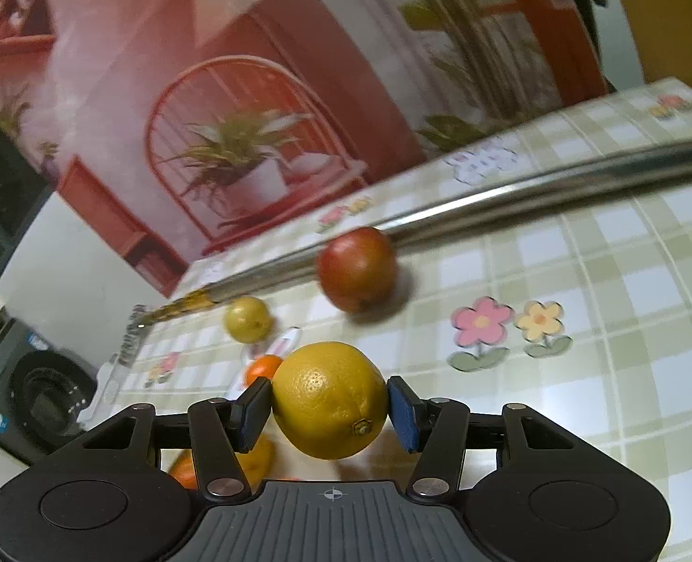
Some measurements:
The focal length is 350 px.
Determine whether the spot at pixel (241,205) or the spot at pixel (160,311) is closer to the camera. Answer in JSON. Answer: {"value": "spot at pixel (160,311)"}
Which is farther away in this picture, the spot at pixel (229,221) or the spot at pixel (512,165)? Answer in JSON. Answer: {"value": "spot at pixel (229,221)"}
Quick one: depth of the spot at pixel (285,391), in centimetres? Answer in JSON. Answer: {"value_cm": 12.7}
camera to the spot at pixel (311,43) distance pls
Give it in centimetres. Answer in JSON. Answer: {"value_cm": 49.6}
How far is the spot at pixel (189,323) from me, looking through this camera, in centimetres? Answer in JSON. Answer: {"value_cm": 50.3}
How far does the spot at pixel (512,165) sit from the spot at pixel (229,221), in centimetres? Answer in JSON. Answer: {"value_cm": 64.7}
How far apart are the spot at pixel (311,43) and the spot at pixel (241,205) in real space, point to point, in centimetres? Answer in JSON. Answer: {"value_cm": 39.2}
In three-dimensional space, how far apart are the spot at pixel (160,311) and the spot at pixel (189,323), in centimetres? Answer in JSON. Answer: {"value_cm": 12.7}
